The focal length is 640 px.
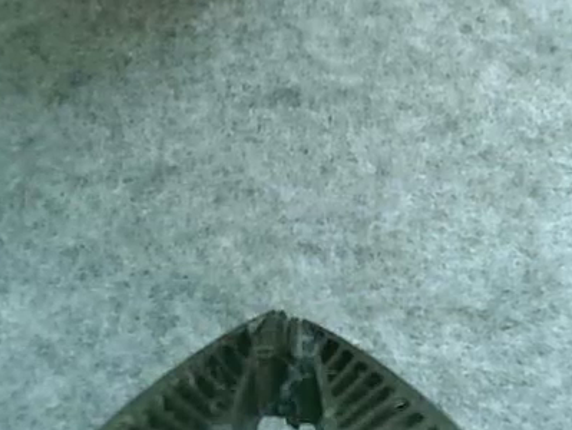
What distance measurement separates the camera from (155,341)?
15.3 cm

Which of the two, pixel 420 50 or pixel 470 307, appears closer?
pixel 470 307

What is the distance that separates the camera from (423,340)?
0.15m

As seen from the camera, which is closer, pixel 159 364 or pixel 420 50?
pixel 159 364

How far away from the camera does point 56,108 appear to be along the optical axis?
17.1 cm

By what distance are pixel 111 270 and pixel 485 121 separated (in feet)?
0.33

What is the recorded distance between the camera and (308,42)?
175 millimetres

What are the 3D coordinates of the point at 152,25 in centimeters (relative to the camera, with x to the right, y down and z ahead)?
(-3.6, -5.2, 17.8)

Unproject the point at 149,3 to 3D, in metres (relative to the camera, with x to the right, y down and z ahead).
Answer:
(-0.037, -0.058, 0.180)

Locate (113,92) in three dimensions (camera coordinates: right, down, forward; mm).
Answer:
(-45, -32, 172)

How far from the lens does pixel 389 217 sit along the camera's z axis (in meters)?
0.16

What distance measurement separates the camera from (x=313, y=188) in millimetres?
163

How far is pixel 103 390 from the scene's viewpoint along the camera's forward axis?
150 mm

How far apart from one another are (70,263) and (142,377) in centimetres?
3.3

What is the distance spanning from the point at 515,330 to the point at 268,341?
6.5 centimetres

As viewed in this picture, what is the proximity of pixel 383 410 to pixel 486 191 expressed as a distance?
0.08m

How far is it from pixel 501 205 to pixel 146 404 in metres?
0.10

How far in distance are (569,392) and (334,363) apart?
0.218ft

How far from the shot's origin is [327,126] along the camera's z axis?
168 mm

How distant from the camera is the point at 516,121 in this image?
0.17 meters
